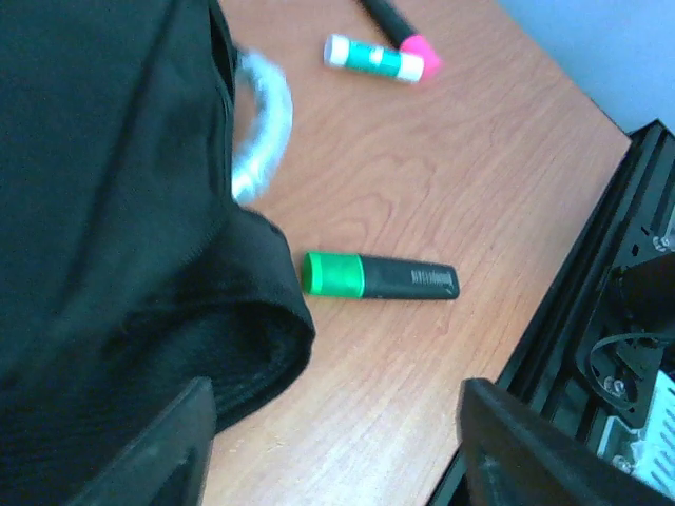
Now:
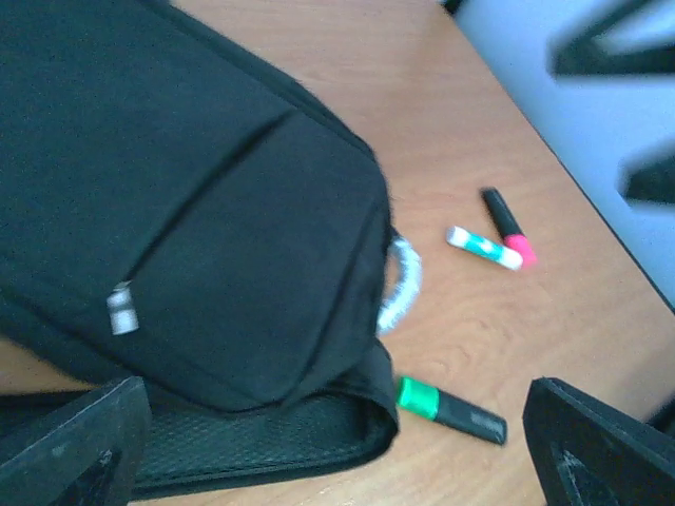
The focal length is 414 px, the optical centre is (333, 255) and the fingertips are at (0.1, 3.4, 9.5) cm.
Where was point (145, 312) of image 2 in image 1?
out of view
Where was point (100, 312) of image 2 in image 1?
out of view
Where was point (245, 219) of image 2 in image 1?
out of view
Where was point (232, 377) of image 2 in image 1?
out of view
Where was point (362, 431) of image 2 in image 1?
[262, 349]
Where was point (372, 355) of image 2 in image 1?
[245, 235]
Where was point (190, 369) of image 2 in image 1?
out of view
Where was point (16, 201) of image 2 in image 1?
out of view
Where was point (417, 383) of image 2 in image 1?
[330, 256]
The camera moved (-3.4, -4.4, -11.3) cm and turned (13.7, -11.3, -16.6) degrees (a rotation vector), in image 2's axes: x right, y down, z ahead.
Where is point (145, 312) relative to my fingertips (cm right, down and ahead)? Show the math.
Match in image 1: out of view, so can't triangulate
Depth ≈ 21.2 cm
Right of the camera = (x − centre x) × depth / focal length = (145 − 333) × 21.2 / 414 = -9.6 cm
Down from the camera = (y − centre y) × depth / focal length = (312 − 255) × 21.2 / 414 = 2.9 cm
Offset = (right, down, depth) − fingertips = (-9.6, 2.9, 21.2) − (0.1, 3.4, 9.5) = (-9.7, -0.5, 11.7) cm
Would the fingertips close on that exact spot? no
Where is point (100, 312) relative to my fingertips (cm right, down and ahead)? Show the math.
Match in image 1: out of view, so can't triangulate
Depth ≈ 20.6 cm
Right of the camera = (x − centre x) × depth / focal length = (100 − 333) × 20.6 / 414 = -11.6 cm
Down from the camera = (y − centre y) × depth / focal length = (312 − 255) × 20.6 / 414 = 2.8 cm
Offset = (right, down, depth) − fingertips = (-11.6, 2.8, 20.6) − (0.1, 3.4, 9.5) = (-11.7, -0.6, 11.1) cm
Would the fingertips close on that exact spot? no
